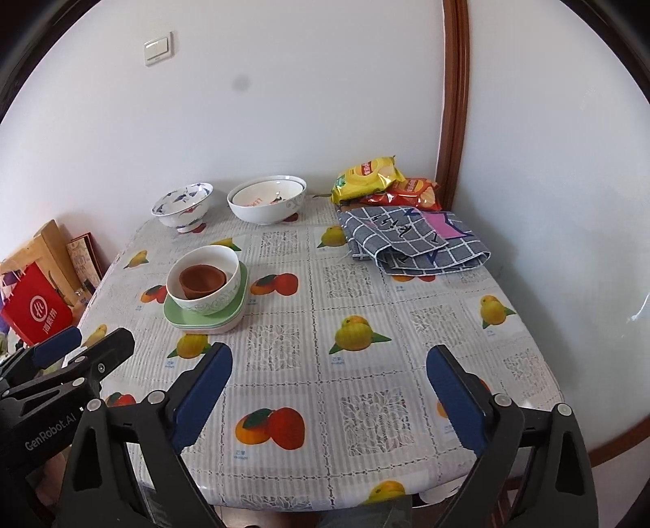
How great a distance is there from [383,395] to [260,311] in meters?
0.22

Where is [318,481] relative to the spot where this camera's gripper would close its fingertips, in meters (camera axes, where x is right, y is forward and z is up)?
(-0.014, 0.072, -0.182)

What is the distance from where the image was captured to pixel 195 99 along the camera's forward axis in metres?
0.47

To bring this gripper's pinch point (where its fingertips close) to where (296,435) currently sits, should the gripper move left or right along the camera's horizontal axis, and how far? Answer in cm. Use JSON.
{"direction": "left", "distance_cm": 3.9}

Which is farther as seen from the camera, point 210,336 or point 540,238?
point 540,238

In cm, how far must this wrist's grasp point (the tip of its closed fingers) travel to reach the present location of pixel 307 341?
22.0

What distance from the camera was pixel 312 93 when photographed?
524 millimetres

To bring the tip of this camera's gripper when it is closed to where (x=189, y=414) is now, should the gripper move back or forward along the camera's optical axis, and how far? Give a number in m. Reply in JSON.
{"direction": "back", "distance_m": 0.062}

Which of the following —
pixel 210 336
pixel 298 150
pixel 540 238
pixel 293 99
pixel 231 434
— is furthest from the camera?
pixel 298 150

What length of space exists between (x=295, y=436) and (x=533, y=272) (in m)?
0.56

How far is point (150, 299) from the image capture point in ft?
1.30

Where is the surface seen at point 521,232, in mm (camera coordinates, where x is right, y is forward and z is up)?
(441, 448, 104)

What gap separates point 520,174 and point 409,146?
0.35 meters

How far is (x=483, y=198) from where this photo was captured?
22.23 inches

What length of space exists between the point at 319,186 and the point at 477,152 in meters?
0.47

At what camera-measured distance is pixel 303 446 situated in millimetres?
233

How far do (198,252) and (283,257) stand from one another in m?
0.16

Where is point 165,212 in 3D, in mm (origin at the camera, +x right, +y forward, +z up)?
(-454, 567, 179)

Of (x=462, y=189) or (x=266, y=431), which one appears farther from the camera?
(x=462, y=189)

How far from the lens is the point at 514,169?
0.42m

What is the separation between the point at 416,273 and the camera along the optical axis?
1.393ft

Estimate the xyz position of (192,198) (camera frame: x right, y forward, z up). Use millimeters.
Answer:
(-395, 616, 226)

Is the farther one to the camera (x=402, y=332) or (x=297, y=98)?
(x=297, y=98)

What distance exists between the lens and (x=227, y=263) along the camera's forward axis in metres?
0.38

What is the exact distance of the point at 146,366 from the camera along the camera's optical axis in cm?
29.2

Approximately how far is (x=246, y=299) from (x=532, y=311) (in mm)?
594

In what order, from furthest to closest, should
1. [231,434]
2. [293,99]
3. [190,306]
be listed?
[293,99]
[190,306]
[231,434]
